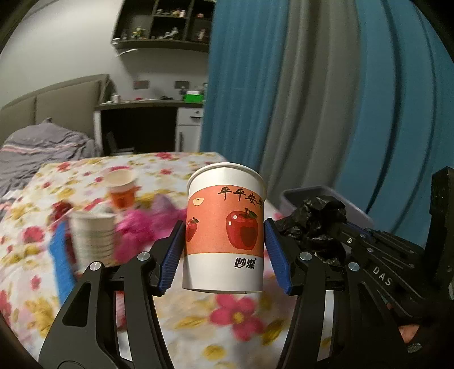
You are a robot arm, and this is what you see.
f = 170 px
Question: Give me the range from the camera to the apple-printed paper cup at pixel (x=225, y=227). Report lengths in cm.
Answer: I'd estimate 9.3cm.

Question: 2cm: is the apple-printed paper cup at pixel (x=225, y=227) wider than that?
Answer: yes

